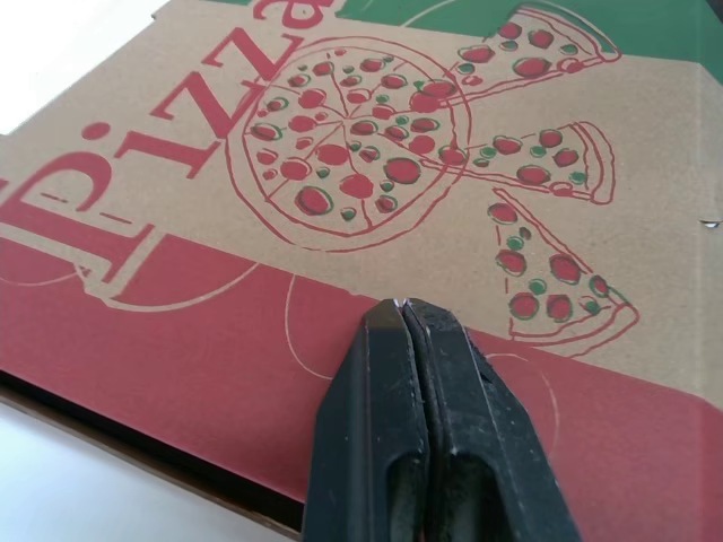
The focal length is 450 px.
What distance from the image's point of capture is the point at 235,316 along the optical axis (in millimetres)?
105

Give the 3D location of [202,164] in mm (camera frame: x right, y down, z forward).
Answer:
(-48, -33, 136)

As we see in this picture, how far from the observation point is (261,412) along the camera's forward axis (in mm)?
91

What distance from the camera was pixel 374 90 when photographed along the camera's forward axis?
0.15 m

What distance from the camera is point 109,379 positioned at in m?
0.10

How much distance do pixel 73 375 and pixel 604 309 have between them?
0.382ft

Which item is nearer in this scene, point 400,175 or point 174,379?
point 174,379

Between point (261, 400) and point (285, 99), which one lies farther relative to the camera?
point (285, 99)

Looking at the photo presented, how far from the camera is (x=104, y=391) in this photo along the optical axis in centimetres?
9.5

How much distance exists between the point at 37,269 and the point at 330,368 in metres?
0.08

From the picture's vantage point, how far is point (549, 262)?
0.357 feet

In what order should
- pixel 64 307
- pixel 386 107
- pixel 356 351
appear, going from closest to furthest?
1. pixel 356 351
2. pixel 64 307
3. pixel 386 107

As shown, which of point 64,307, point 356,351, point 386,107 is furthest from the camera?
point 386,107

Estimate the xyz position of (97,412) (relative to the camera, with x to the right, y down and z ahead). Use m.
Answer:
(-0.054, 0.028, 0.093)

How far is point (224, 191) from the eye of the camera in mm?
129

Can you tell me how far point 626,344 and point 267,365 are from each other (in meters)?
0.08

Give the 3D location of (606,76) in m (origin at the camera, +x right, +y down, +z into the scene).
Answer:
(0.077, -0.063, 0.144)

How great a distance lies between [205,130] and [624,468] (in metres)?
0.14

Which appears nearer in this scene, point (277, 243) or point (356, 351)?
point (356, 351)

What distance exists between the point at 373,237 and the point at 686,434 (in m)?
0.08

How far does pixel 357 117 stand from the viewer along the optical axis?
143 mm

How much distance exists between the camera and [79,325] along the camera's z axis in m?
0.10

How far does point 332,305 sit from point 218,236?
0.124 ft
